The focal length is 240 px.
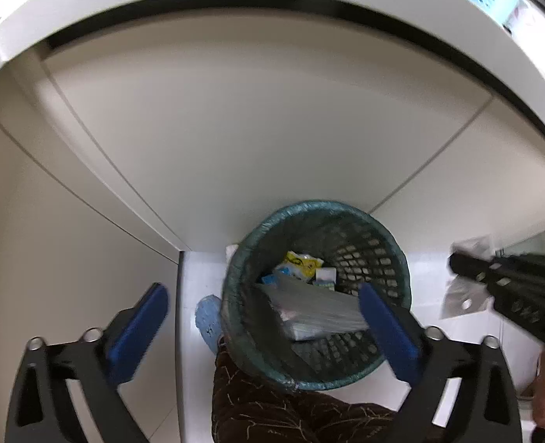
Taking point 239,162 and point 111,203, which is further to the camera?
point 111,203

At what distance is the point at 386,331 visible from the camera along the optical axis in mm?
80

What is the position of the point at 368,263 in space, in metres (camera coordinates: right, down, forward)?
(0.174, 0.075, 0.409)

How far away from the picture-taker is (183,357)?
689mm

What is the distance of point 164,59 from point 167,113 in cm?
6.0

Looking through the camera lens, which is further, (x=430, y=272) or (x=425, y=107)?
(x=430, y=272)

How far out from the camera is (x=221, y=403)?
0.36 metres

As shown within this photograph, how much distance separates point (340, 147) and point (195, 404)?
2.959 ft

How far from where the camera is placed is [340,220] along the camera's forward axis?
372 mm

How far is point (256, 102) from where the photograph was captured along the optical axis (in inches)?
6.87

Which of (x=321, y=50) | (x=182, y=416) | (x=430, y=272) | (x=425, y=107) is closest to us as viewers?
(x=321, y=50)

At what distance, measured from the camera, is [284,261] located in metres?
0.52

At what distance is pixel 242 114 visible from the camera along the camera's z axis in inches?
7.41

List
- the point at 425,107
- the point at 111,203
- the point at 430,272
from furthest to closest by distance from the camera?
the point at 430,272, the point at 111,203, the point at 425,107

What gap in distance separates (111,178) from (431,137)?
399mm

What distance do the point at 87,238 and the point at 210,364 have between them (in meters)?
0.64

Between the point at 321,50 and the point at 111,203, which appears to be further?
the point at 111,203

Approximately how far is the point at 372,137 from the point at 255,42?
0.14 m

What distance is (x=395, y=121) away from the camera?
0.18 metres

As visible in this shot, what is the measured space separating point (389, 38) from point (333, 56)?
41mm

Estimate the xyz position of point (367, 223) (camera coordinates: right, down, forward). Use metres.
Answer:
(0.147, 0.003, 0.352)

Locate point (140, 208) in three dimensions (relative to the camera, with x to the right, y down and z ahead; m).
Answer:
(-0.237, -0.023, 0.385)

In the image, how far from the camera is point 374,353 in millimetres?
306
